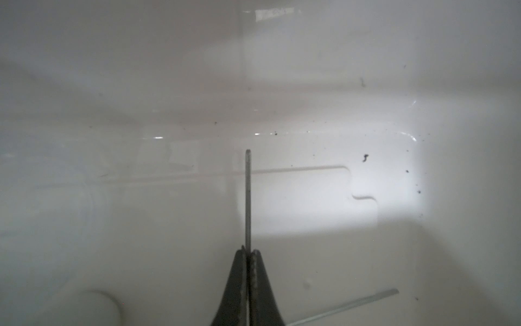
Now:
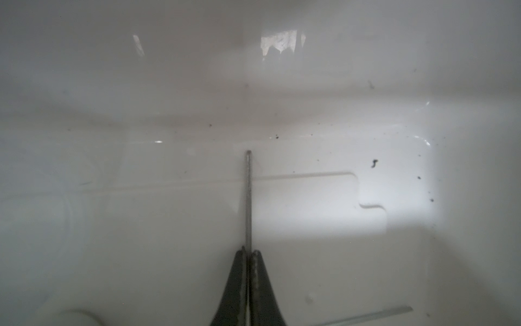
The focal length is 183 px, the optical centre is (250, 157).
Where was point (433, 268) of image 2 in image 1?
[420, 256]
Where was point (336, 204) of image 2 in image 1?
[330, 196]
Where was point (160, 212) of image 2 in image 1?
[167, 203]
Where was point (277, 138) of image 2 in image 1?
[275, 134]
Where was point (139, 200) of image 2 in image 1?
[148, 192]
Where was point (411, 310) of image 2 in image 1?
[401, 295]
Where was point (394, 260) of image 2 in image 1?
[384, 249]
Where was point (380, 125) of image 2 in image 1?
[371, 122]
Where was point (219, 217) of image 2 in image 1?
[222, 208]
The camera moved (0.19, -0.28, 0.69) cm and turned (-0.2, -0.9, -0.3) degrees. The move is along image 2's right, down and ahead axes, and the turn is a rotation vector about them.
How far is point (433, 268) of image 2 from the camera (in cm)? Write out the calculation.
Same point in image 1: (420, 256)
Lens distortion: small, but non-square pixels can throw off triangulation
Estimated depth ≈ 11.4 cm
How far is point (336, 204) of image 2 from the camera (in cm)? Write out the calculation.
Same point in image 1: (330, 196)
Lens distortion: small
Corrected for the turn = (330, 196) rotated by (0.2, 0.9, 0.3) degrees = (333, 196)
Parallax in y = 196 - 204 = -8 px, too small to triangulate
Estimated depth ≈ 10.1 cm
